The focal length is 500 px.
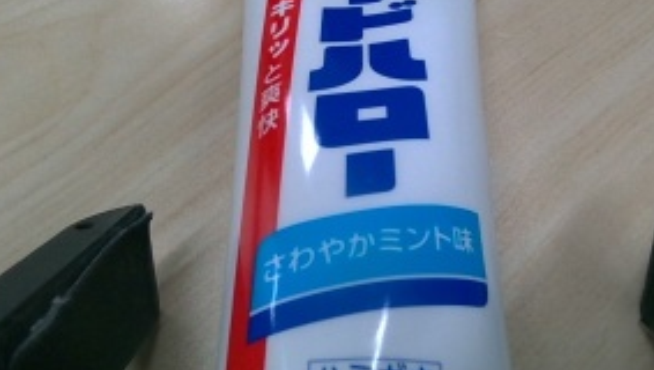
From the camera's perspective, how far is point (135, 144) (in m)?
0.117

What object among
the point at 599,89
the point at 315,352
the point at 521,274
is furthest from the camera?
the point at 599,89

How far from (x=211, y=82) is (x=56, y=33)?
0.045 meters

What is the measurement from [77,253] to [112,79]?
7.1 cm

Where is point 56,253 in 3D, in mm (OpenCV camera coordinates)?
(-36, 9, 68)

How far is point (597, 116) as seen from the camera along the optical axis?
0.384 feet

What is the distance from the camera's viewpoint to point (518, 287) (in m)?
0.099

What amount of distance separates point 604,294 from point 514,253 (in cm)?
1.9

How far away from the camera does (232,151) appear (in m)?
0.116

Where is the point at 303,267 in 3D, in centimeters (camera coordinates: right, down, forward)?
(-0.3, 1.1, 6.7)

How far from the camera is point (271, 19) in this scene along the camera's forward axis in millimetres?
102

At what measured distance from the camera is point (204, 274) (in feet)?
0.338

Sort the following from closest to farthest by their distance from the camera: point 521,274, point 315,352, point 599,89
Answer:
point 315,352, point 521,274, point 599,89

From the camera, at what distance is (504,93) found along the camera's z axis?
4.75 inches

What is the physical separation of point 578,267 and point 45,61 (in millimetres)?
135

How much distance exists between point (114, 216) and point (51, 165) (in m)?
0.048

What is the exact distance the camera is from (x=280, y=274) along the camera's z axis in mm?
67

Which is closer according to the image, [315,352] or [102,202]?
[315,352]

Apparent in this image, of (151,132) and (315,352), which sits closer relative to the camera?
(315,352)

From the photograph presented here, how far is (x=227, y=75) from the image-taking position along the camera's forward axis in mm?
126

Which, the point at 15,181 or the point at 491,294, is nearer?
the point at 491,294

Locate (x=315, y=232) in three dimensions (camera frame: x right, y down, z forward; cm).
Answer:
(-0.2, 0.7, 6.9)
